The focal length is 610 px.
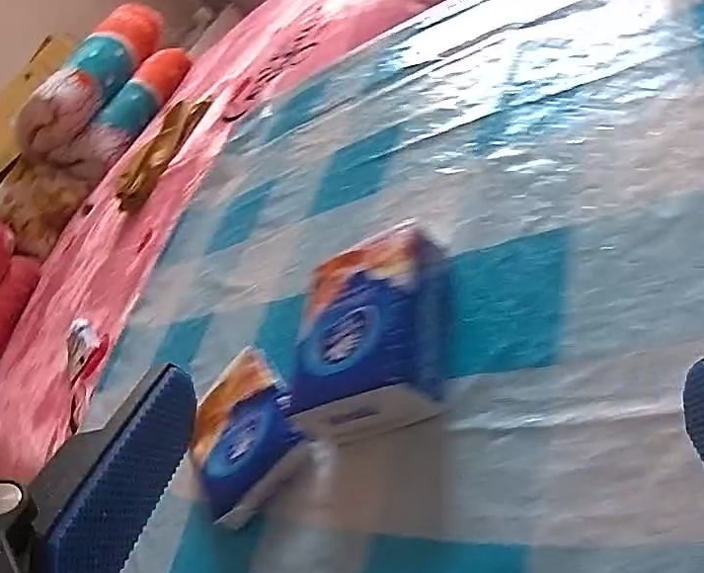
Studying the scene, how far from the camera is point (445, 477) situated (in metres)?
0.181

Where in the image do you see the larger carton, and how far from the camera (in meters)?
(377, 329), 0.202 meters

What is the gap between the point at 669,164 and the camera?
0.184 m

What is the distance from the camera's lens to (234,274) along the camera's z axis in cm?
37.2

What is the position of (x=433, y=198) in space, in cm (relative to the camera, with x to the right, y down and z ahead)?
(3.7, -4.0, 27.1)

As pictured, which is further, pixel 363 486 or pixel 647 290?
pixel 363 486

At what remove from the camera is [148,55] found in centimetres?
222.4

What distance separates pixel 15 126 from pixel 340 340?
94.32 inches

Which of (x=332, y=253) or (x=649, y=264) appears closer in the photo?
(x=649, y=264)

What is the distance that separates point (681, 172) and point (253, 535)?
20.7cm

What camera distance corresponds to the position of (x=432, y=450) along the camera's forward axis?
19.1 centimetres

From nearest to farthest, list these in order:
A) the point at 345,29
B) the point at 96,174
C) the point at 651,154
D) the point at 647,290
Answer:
the point at 647,290 < the point at 651,154 < the point at 345,29 < the point at 96,174

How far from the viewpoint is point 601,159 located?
8.21 inches

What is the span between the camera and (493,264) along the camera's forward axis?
0.220 m

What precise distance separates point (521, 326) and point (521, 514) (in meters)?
0.064

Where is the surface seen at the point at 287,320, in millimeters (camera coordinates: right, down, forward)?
(-31, 17, 297)

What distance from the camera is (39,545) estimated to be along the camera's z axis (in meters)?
0.072

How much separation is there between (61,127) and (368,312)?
212.6 centimetres
